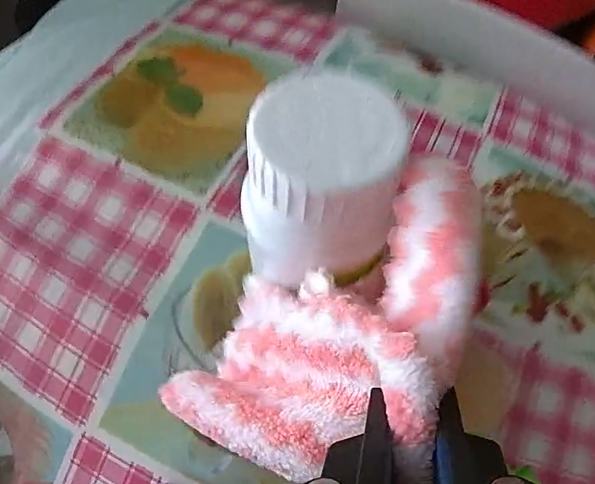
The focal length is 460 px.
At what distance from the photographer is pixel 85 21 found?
1.044 feet

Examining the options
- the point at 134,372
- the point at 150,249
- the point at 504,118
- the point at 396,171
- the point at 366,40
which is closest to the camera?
the point at 396,171

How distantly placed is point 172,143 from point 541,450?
0.255m

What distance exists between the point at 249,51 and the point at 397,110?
19.3 cm

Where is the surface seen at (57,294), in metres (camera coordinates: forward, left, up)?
(0.209, 0.124, -0.023)

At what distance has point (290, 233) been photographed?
0.487ft

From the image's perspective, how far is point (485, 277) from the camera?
22.3cm

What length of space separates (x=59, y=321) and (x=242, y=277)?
0.316 feet

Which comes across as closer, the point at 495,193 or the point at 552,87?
the point at 495,193

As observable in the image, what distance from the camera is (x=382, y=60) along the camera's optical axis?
0.297 meters

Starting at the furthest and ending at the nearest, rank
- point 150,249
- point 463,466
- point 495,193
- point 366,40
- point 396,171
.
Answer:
point 366,40, point 495,193, point 150,249, point 396,171, point 463,466

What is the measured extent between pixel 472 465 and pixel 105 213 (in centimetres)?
21.7

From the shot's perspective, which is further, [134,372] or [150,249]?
[150,249]

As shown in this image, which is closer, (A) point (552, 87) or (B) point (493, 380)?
(B) point (493, 380)

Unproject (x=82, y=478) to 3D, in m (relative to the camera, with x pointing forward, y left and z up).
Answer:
(0.170, 0.103, -0.099)

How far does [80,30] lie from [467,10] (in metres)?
0.305

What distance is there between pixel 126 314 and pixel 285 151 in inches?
4.91

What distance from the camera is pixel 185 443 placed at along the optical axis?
0.595 feet

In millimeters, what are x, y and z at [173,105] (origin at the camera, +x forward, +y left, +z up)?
(270, 80, 84)

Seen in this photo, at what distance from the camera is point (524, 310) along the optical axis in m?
0.213

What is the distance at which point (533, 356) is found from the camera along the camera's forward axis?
7.91 inches

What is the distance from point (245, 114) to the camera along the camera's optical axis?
0.880 feet

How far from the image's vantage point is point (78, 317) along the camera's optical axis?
0.205m
